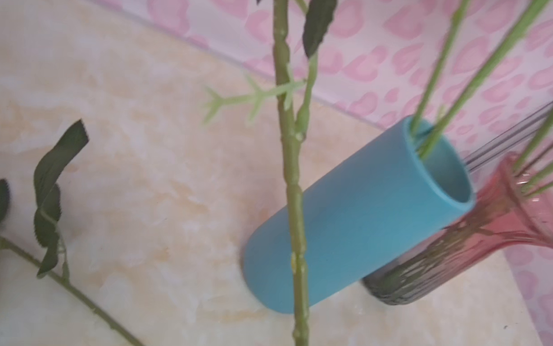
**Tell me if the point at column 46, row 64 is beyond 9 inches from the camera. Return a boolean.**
True

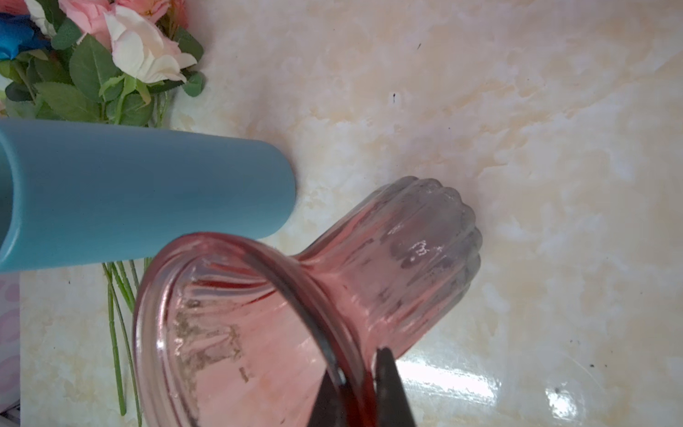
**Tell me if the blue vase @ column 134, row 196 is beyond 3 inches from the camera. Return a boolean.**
True

